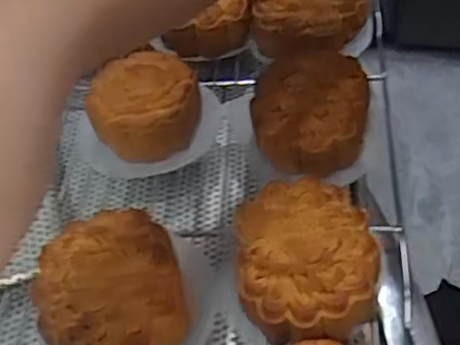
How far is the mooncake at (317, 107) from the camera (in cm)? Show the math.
Endpoints: (312, 50), (312, 176)
Real size ≈ 7.9 cm
Size in the image = 176 - 50 = 126 px
Focal length ≈ 660 px
Depth = focal length × real size / size in the image = 660 × 7.9 / 126 = 41.4 cm
